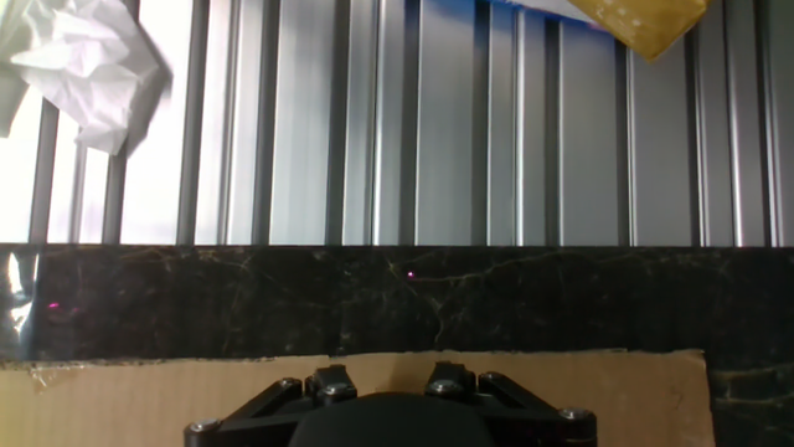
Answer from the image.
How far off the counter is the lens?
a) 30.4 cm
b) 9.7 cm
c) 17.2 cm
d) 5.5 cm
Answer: a
